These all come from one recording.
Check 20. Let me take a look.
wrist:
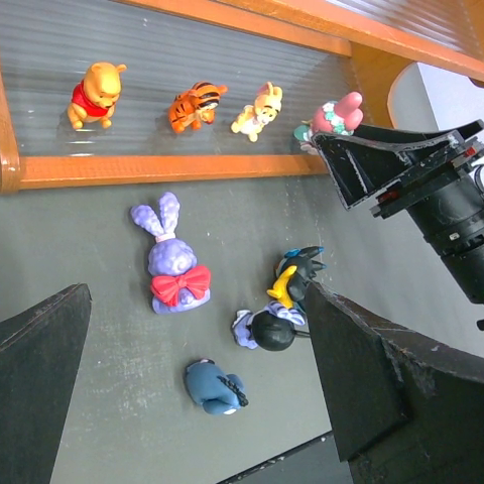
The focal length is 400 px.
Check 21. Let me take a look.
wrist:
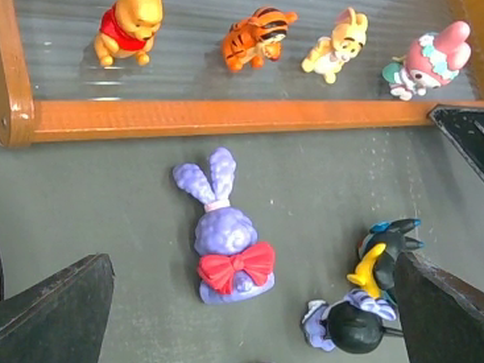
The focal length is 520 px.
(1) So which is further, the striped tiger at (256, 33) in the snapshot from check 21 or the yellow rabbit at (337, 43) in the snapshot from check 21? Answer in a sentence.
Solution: The yellow rabbit is the farther one.
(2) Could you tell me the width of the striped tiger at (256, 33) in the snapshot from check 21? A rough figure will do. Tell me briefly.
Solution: Best guess: 30 millimeters.
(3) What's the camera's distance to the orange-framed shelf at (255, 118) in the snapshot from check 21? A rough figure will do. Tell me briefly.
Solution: Roughly 330 millimeters from the viewpoint.
